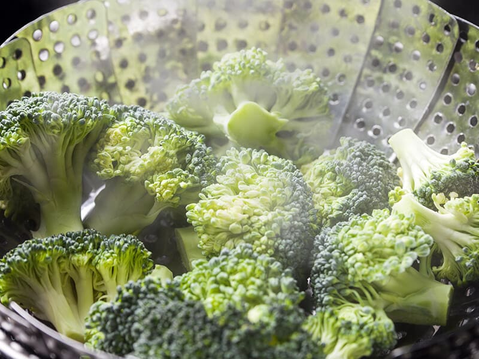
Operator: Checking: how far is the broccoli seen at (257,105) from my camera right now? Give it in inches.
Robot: The depth is 11.7 in.
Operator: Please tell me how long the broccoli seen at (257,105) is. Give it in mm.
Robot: Approximately 58 mm.
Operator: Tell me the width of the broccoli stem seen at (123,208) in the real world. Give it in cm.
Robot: I'd say 1.9 cm.
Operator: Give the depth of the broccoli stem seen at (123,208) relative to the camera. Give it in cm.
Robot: Depth: 28.7 cm.
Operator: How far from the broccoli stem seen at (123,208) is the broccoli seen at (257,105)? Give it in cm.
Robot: I'd say 5.9 cm.
